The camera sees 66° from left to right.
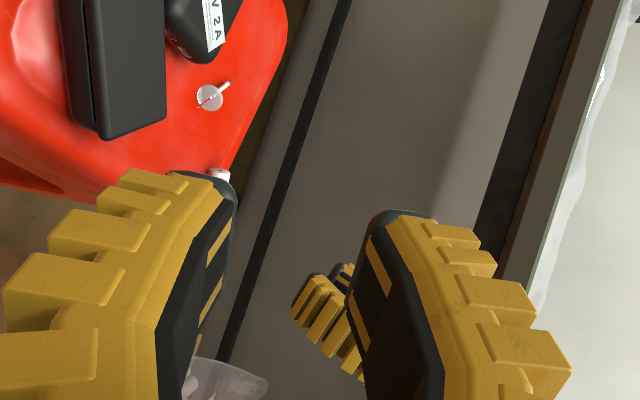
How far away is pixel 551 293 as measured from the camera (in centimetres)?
125.2

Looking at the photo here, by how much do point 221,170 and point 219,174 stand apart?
0.01 m

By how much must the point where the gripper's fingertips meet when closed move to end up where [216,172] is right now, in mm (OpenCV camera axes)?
(-82, -40, 304)

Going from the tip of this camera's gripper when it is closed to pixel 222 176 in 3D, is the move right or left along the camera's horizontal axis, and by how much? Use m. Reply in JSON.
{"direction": "left", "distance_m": 0.077}

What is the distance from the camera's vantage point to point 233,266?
150.8 centimetres

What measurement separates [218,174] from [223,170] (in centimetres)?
1.2

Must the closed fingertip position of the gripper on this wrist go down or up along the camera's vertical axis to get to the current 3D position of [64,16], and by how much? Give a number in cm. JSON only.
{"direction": "up", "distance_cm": 10.8}

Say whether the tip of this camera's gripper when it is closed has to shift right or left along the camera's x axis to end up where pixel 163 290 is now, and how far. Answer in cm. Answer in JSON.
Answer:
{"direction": "left", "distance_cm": 1.9}

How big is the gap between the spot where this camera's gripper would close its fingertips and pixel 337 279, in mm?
283

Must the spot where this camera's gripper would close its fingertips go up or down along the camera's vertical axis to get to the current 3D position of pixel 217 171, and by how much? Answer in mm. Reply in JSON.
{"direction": "up", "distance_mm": 41}

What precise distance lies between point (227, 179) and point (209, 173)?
0.052ft

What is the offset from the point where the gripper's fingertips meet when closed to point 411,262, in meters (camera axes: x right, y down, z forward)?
(0.025, -0.004, -0.013)

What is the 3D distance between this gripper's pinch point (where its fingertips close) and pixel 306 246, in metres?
1.34

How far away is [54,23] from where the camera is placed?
25.3 cm

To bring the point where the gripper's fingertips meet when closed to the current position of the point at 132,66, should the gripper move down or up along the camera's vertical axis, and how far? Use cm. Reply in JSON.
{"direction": "up", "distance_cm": 9.0}

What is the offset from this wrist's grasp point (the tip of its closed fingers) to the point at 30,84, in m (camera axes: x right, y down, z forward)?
(-0.141, -0.076, 0.136)

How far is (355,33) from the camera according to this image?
4.883ft

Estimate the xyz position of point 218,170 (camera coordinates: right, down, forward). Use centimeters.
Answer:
(-8.8, -2.6, 43.1)

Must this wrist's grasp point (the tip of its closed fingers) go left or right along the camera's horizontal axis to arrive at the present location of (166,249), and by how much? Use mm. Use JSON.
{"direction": "left", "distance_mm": 21}

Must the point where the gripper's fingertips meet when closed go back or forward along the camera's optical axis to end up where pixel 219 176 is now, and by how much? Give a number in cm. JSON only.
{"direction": "forward", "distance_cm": 30.5}
